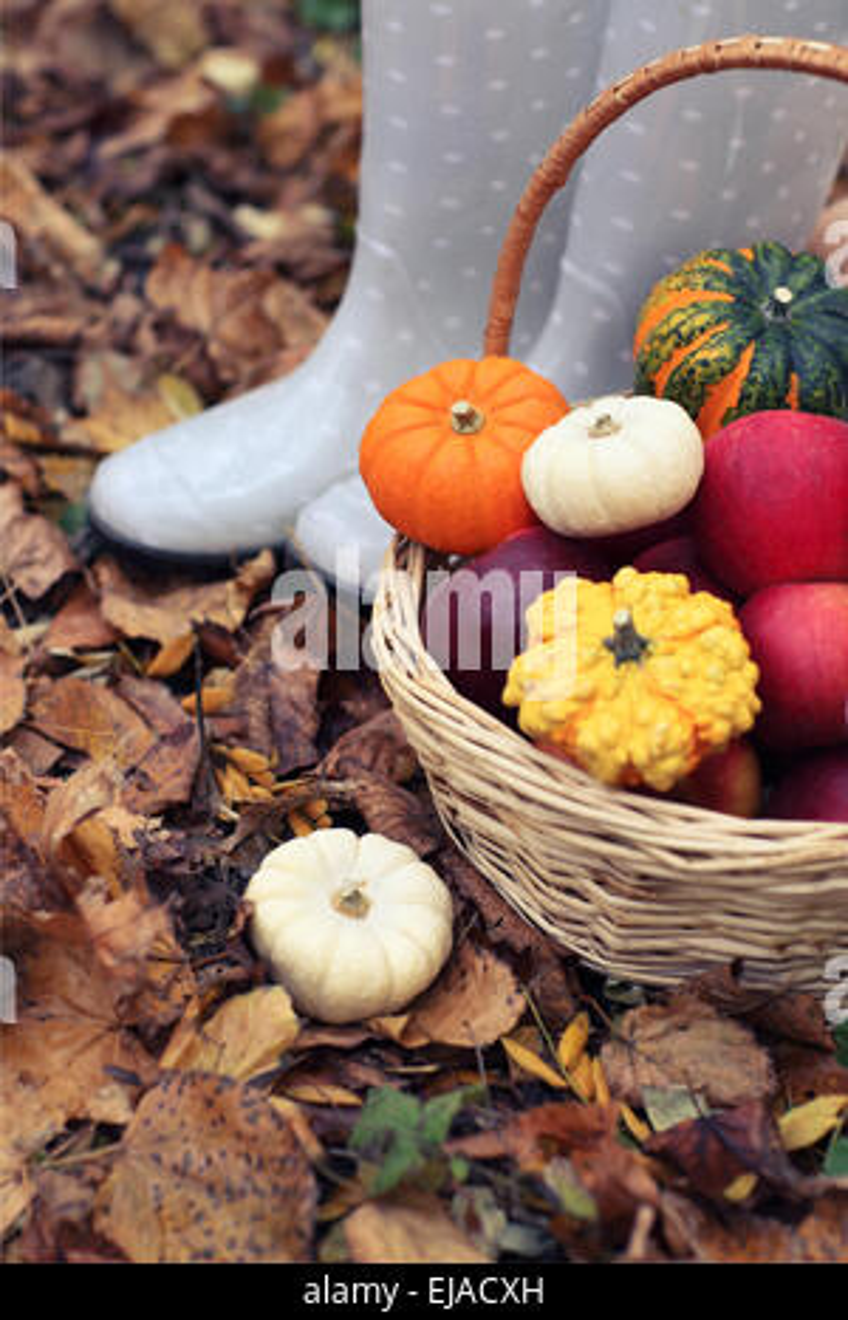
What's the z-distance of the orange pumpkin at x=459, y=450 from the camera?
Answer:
Approx. 83.4cm
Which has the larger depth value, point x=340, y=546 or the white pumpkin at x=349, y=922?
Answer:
Point x=340, y=546
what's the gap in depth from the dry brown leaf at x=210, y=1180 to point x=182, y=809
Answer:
Approx. 16.4cm
